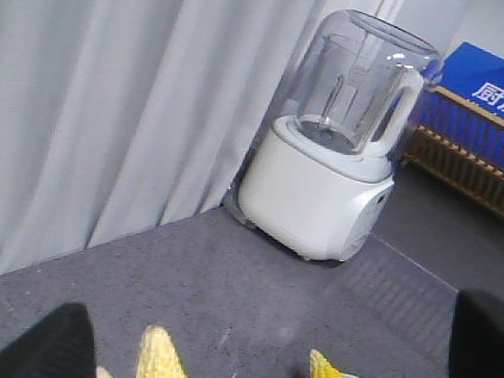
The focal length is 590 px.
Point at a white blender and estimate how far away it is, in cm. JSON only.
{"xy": [317, 183], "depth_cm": 86.5}
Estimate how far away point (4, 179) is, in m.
0.59
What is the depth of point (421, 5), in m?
1.17
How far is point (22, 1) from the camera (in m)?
0.50
